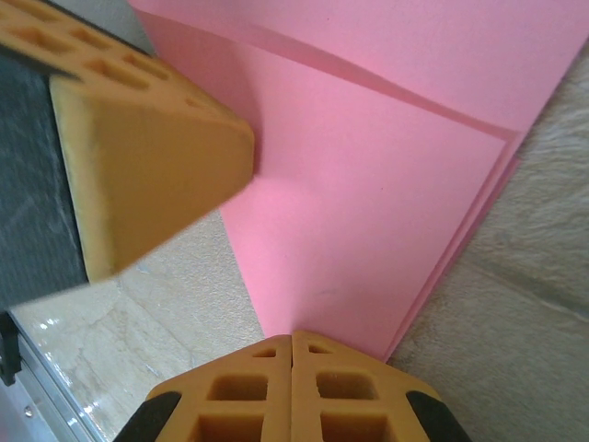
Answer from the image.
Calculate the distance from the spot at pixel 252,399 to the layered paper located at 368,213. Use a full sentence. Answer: A string stretched from the spot at pixel 252,399 to the layered paper located at 368,213 would measure 4.4 cm.
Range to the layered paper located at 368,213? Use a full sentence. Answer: The z-distance from the camera to the layered paper located at 368,213 is 7.2 cm.
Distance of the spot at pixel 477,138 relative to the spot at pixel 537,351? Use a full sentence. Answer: A straight line from the spot at pixel 537,351 to the spot at pixel 477,138 would be 3.7 cm long.
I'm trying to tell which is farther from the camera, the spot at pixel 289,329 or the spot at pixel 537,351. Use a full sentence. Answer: Ranking the spot at pixel 289,329 and the spot at pixel 537,351 by depth, the farther comes out as the spot at pixel 289,329.
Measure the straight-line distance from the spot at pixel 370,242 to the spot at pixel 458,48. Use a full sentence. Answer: The distance of the spot at pixel 370,242 from the spot at pixel 458,48 is about 3.7 cm.
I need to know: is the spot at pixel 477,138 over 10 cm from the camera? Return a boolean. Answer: False
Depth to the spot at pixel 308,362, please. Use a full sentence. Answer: The camera is separated from the spot at pixel 308,362 by 7.4 cm.
